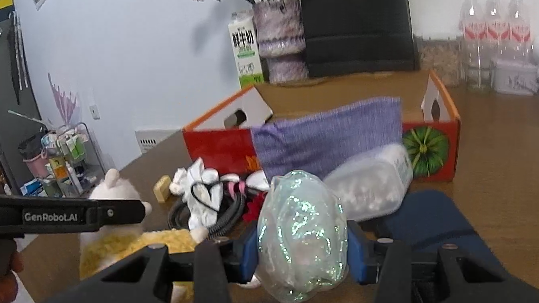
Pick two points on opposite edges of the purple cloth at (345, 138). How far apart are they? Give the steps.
True span ≈ 14.0 cm
Opposite edges: (258, 159), (401, 125)
Span in the image = sqrt((401 - 258)^2 + (159 - 125)^2) = 147 px
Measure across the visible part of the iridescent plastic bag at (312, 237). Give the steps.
True span ≈ 3.6 cm
Opposite edges: (258, 236), (346, 238)
Span in the image = sqrt((346 - 258)^2 + (238 - 236)^2) = 88 px
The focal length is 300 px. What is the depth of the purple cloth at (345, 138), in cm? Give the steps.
Distance = focal length * true span / span in the image = 300 * 14.0 / 147 = 28.6 cm
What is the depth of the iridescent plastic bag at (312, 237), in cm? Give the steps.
Distance = focal length * true span / span in the image = 300 * 3.6 / 88 = 12.3 cm
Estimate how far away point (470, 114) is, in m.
0.446
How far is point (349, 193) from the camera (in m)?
0.234
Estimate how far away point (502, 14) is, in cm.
53.7
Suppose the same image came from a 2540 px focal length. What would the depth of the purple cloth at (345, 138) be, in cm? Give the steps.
Distance = focal length * true span / span in the image = 2540 * 14.0 / 147 = 241.9 cm
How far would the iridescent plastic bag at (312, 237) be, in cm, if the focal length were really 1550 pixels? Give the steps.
Distance = focal length * true span / span in the image = 1550 * 3.6 / 88 = 63.4 cm
